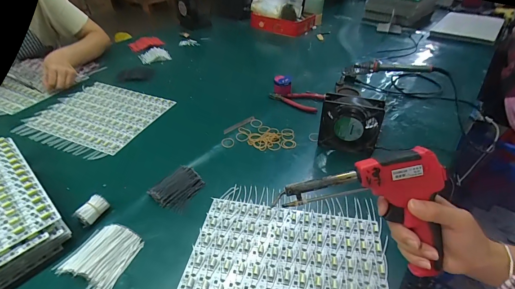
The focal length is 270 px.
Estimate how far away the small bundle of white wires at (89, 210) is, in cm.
48.0
